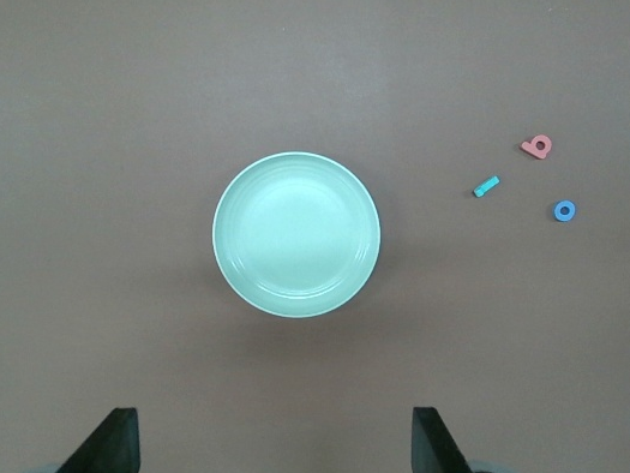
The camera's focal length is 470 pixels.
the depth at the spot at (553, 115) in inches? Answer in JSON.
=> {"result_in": 21.7}
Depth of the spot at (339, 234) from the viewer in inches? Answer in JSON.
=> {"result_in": 22.2}
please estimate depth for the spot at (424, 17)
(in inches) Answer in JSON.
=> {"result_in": 20.9}
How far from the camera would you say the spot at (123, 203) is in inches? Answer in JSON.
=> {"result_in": 22.2}
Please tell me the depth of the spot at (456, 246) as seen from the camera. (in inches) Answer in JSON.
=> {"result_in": 22.6}
